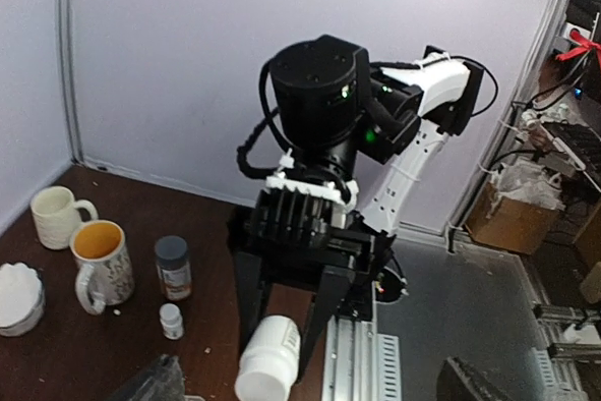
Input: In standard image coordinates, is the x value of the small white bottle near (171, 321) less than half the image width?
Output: Yes
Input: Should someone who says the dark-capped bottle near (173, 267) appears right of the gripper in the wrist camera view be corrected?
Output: Yes
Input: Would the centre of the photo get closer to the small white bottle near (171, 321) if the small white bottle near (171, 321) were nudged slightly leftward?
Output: No
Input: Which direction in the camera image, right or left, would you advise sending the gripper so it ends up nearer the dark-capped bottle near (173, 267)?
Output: Left
